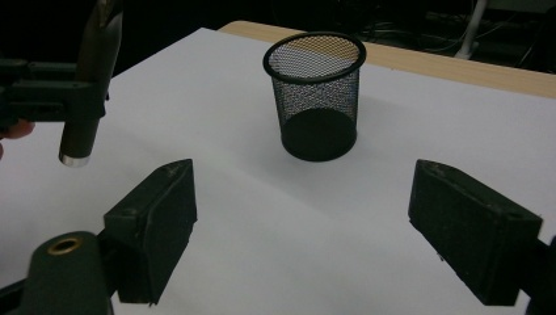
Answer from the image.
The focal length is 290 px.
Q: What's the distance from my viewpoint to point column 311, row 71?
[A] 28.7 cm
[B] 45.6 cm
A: A
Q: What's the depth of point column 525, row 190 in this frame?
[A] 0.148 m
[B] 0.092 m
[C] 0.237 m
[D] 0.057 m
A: C
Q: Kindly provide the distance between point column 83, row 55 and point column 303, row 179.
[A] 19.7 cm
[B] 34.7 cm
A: A
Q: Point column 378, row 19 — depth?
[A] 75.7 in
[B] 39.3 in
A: A
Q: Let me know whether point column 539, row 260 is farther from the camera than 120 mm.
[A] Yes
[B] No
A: B
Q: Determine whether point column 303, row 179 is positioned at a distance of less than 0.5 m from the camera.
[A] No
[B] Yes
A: B
